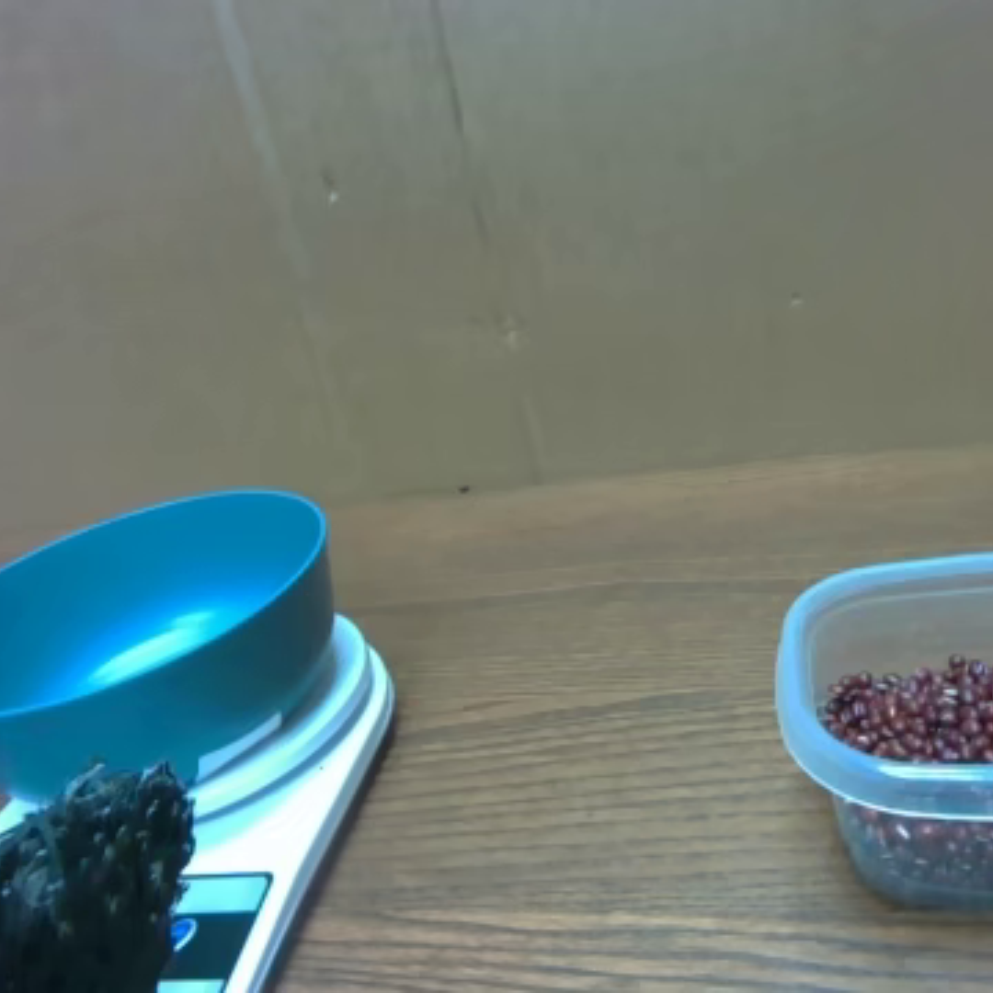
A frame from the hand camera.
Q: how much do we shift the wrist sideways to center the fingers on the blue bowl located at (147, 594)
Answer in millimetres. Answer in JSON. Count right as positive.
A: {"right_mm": -239}
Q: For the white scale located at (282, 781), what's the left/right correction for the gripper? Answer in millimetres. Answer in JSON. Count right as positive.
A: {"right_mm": -141}
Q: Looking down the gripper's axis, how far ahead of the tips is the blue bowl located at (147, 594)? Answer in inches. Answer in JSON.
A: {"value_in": 11.9}
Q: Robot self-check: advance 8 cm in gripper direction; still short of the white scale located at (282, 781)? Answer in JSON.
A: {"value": true}
